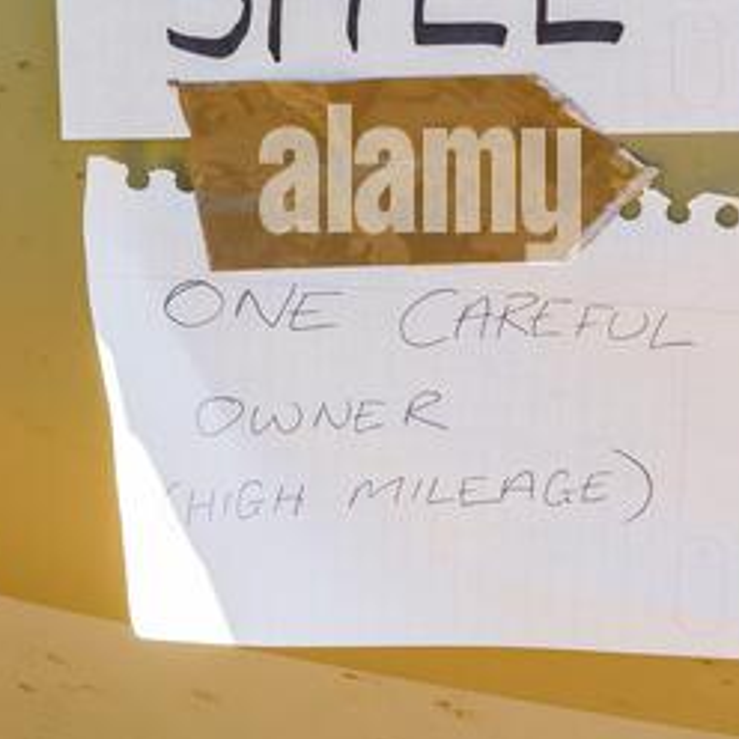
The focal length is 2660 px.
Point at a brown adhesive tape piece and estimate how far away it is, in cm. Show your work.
Location: (406, 111)
Opposite edges: (192, 171), (651, 171)
Apparent size = 651 - 192 = 459 px
Real size ≈ 9.9 cm
Distance from the camera = focal length * real size / apparent size = 2660 * 9.9 / 459 = 57.4 cm
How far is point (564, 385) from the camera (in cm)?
57.4
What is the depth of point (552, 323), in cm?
57.2
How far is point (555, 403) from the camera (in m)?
0.57
